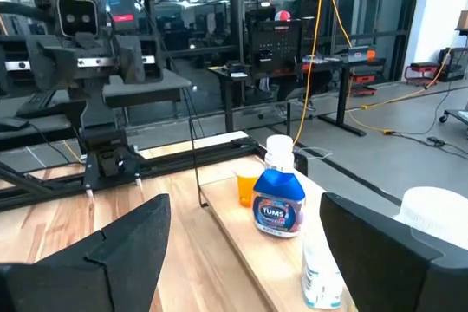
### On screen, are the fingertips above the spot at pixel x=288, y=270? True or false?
True.

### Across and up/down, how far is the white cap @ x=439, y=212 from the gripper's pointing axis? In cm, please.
Aligning the claw with the white cap @ x=439, y=212 in the gripper's own frame takes 16.7 cm right and 6.8 cm down.

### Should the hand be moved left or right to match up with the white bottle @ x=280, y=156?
I'd say right.

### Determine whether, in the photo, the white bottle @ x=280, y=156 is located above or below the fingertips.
The white bottle @ x=280, y=156 appears above the fingertips in the photo.

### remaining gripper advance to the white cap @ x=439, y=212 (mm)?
The white cap @ x=439, y=212 is 102 mm ahead.

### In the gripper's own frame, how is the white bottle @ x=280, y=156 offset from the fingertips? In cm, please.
The gripper should go 8.4 cm right, 11.0 cm down and 34.6 cm forward.

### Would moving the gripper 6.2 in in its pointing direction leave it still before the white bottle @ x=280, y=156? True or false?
true

